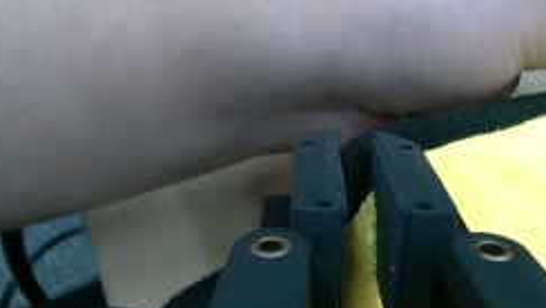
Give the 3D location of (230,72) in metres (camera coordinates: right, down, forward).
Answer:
(-0.010, -0.021, 0.125)

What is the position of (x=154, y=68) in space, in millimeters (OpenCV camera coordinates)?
(-28, -21, 120)

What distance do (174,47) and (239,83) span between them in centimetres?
1.8

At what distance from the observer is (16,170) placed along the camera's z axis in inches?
4.87

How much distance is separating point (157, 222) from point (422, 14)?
13.2cm

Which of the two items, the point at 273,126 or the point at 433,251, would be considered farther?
the point at 273,126

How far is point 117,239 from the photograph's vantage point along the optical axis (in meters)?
0.19

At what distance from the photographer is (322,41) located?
0.408ft

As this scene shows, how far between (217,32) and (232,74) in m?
0.01

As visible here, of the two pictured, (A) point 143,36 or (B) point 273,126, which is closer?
(A) point 143,36

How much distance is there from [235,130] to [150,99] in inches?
1.01

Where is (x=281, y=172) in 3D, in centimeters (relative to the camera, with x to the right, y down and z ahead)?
(0.4, 0.8, 21.5)

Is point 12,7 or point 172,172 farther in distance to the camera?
point 172,172

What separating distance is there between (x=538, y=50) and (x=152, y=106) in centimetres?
10.8

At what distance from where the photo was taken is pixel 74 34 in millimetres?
114

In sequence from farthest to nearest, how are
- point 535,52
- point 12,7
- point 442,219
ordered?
point 535,52 > point 12,7 > point 442,219

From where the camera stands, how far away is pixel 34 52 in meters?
0.11

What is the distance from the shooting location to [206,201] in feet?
0.68

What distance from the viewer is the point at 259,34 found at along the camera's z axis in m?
0.12

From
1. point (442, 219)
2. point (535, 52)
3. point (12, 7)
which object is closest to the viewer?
point (442, 219)

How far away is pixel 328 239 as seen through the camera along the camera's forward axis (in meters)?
0.08

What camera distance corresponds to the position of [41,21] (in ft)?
0.37
